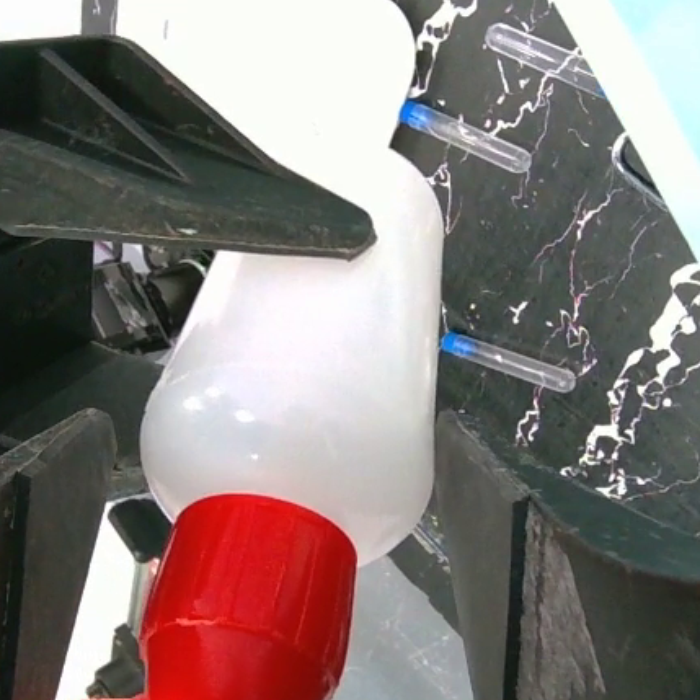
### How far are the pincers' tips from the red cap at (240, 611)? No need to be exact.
2 inches

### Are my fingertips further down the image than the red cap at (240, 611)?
no

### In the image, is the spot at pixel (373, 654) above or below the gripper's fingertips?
below

